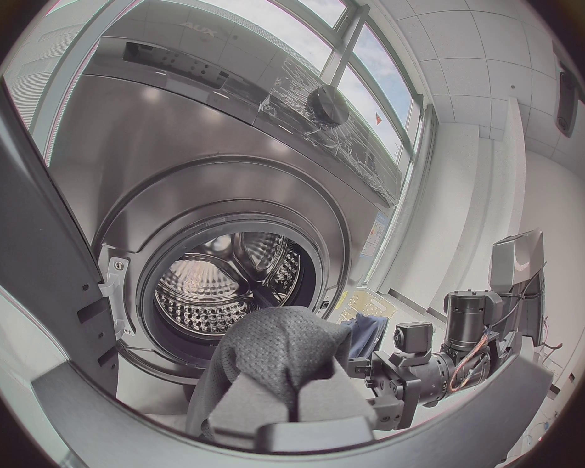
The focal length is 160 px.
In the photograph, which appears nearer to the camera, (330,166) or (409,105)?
(330,166)

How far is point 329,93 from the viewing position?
17.8 centimetres

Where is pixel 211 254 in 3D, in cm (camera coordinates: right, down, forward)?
(-25.9, 6.7, 48.5)

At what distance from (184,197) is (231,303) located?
0.512m

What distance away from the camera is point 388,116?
1.371m

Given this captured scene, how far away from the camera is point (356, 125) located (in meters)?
0.237

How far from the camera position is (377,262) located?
6.749 ft

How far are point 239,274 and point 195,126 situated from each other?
517mm

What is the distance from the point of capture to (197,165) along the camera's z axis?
15.1 cm

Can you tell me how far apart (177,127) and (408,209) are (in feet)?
7.739

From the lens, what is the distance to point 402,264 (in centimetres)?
198.2

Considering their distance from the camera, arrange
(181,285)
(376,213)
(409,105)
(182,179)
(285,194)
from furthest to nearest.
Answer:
(409,105), (181,285), (376,213), (285,194), (182,179)

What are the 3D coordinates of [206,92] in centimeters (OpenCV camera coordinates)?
(-8.8, -14.5, 12.1)

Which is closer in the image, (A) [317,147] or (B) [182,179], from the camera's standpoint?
(B) [182,179]

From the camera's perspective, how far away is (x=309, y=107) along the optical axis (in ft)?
0.590

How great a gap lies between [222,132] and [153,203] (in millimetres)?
107

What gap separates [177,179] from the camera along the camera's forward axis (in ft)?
0.479

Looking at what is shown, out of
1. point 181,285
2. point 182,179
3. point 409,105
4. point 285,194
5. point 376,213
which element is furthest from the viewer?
point 409,105

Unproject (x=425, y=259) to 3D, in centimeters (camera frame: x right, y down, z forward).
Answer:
(176.3, 34.4, 178.2)

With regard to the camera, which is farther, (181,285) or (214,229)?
(181,285)

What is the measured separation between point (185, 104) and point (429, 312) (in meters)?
2.910

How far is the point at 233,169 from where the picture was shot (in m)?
0.175

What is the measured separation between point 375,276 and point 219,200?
7.601ft
